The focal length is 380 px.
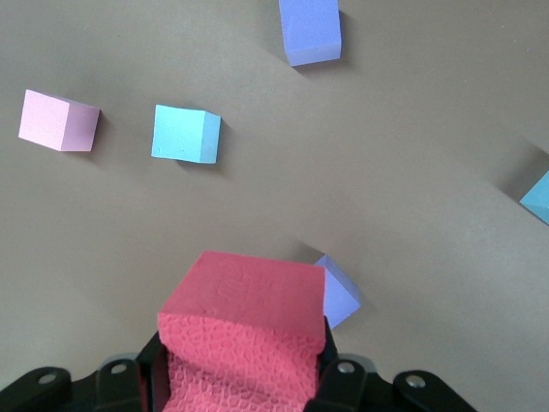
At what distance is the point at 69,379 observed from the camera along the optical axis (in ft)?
0.354

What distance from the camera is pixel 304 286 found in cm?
16.1

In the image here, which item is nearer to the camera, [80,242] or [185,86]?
[185,86]

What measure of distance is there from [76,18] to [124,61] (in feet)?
0.286

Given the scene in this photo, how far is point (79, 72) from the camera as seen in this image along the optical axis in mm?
496

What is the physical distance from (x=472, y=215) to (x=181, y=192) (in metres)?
0.364

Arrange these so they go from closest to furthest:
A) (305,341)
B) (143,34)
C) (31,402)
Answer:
(31,402) → (305,341) → (143,34)

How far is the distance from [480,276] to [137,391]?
0.458 meters

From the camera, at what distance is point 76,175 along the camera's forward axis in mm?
515

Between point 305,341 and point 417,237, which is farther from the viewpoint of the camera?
point 417,237

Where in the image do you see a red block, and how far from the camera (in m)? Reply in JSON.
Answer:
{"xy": [242, 332], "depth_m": 0.129}

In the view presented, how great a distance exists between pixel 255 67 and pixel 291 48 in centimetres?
7.8

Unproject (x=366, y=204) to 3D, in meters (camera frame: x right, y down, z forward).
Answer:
(0.113, -0.002, 0.464)

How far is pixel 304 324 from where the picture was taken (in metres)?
0.133

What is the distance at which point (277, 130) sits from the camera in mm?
468

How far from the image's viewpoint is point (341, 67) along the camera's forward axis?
0.449 metres

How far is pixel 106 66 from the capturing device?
490mm

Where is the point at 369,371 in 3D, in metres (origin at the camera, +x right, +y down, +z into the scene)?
(0.029, 0.051, 0.115)
